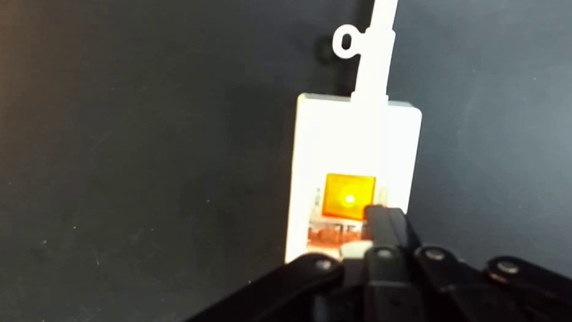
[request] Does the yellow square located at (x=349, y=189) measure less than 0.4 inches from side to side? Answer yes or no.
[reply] No
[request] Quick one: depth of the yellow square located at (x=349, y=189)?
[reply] I'd estimate 7.3 inches.
